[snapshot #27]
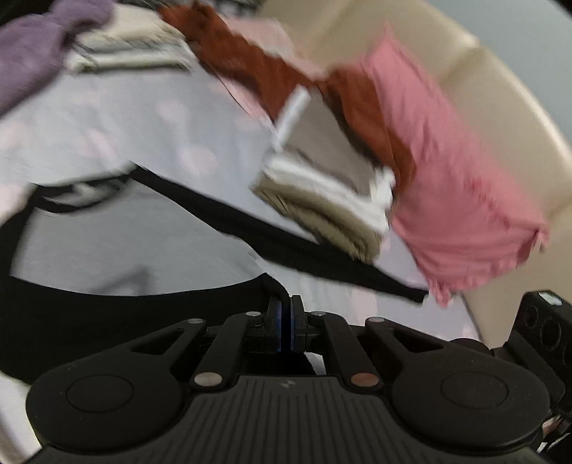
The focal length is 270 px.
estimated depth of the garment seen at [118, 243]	286 millimeters.
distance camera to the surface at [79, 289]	230 millimeters.
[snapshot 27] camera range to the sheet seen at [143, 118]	416 millimeters.
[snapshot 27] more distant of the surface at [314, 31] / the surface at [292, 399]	The surface at [314, 31].
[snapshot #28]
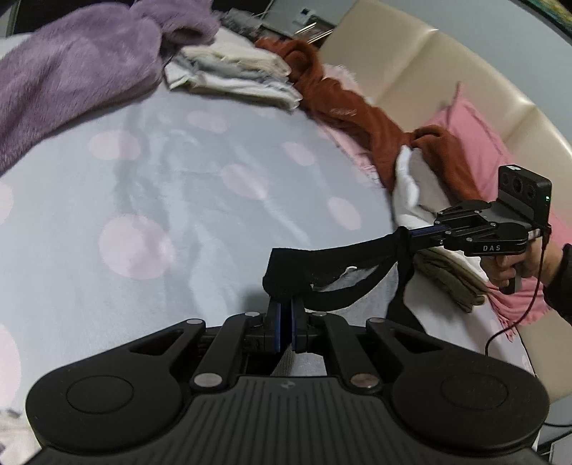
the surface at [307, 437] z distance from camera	42 millimeters.
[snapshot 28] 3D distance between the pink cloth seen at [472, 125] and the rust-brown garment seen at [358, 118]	385 millimeters.
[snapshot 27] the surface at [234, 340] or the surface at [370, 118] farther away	The surface at [370, 118].
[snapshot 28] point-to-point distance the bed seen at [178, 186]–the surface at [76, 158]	137 millimeters.
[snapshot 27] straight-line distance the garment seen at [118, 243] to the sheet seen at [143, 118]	276 millimeters.
